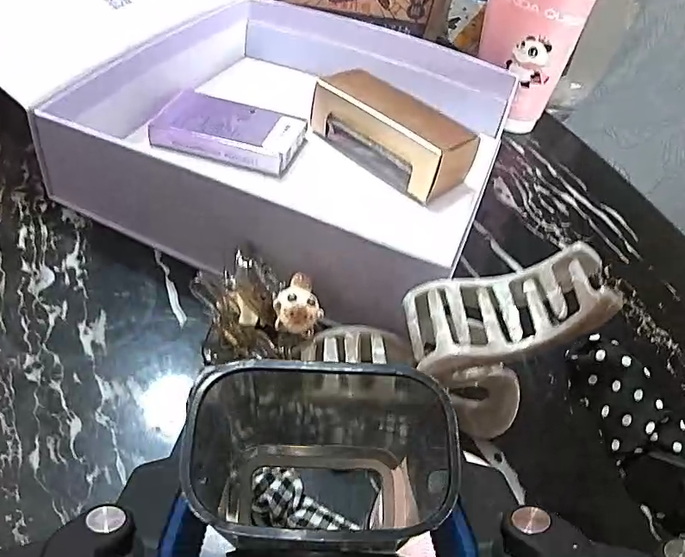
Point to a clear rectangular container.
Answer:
[321,458]

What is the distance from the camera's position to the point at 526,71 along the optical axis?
13.84 inches

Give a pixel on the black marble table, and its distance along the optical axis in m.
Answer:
(14, 372), 0.194 m

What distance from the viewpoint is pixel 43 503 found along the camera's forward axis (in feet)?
0.53

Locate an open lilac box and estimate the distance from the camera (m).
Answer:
[264,208], 0.209 m

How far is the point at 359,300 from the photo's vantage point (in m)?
0.22

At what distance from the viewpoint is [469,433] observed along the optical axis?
8.22 inches

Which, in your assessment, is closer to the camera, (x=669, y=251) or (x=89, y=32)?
(x=89, y=32)

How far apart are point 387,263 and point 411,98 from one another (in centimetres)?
15.8

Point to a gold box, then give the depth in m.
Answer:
(393, 134), 0.292 m

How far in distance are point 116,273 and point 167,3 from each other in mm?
204

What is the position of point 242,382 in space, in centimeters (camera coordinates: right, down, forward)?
(-1.8, 1.9, 9.3)

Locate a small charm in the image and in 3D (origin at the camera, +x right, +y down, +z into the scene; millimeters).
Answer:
[299, 308], at (-17, 11, 203)

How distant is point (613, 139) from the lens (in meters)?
0.80

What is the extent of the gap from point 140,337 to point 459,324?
0.14 metres

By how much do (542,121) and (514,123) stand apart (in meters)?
0.06

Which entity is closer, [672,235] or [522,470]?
[522,470]

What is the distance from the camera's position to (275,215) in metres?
0.21

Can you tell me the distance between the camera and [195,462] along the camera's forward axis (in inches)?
3.23

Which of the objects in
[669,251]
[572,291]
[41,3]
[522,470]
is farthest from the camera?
[669,251]

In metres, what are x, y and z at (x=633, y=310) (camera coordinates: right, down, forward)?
(0.173, 0.019, 0.280)

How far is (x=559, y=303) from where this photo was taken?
0.17m

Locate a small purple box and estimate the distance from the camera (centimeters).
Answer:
(229, 130), 30.0 centimeters
